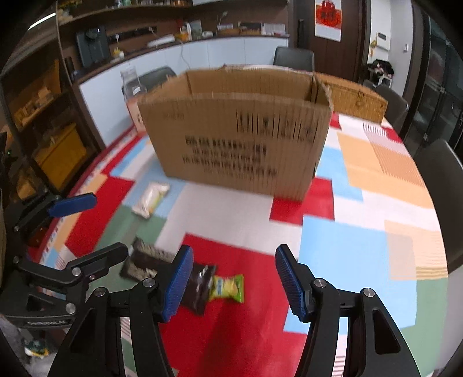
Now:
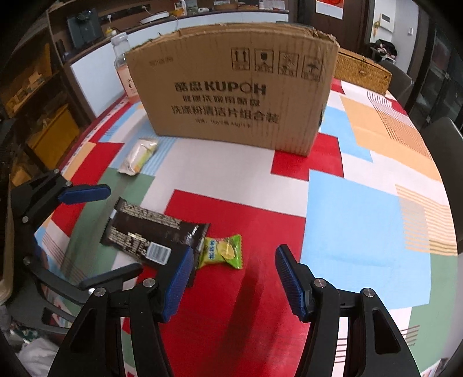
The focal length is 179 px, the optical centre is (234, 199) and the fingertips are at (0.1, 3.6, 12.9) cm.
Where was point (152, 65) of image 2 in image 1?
[164, 119]
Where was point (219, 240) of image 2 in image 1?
[225, 278]
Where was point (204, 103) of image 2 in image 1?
[211, 156]
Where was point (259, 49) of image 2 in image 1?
[261, 115]
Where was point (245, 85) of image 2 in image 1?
[248, 145]
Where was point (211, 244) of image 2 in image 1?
[218, 282]
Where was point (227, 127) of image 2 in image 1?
[232, 178]
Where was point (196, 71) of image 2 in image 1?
[204, 128]
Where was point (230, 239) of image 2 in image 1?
[234, 278]
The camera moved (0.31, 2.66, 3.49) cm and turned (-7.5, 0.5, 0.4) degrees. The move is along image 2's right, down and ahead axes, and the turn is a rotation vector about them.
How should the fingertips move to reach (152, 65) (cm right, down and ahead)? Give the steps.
In image 1: (164, 119)
Lens distortion: too large to triangulate
Depth ≈ 14.3 cm
Right of the camera ≈ -9.2 cm
Down from the camera ≈ -15.1 cm
Offset = (right, down, depth) - fingertips = (-9.2, -15.1, 14.3) - (0.1, 3.6, 12.9) = (-9.3, -18.7, 1.4) cm
Between the fingers? no
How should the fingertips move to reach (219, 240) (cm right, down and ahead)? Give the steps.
In image 1: (225, 278)
Lens distortion: too large to triangulate
Depth ≈ 15.9 cm
Right of the camera = (x - centre x) * depth / focal length = (219 - 234) * 15.9 / 179 = -1.3 cm
Down from the camera = (y - centre y) * depth / focal length = (240 - 199) * 15.9 / 179 = 3.6 cm
Offset = (right, down, depth) - fingertips = (-1.3, 3.6, 15.9) - (0.1, 3.6, 12.9) = (-1.4, 0.0, 3.0) cm
Between the fingers? no
